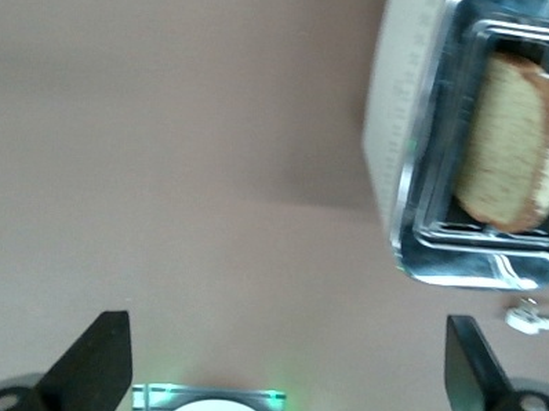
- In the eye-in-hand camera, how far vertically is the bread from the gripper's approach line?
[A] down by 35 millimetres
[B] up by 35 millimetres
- B
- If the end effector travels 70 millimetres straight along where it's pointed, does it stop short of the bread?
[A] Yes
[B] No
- A
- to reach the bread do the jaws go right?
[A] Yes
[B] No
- A
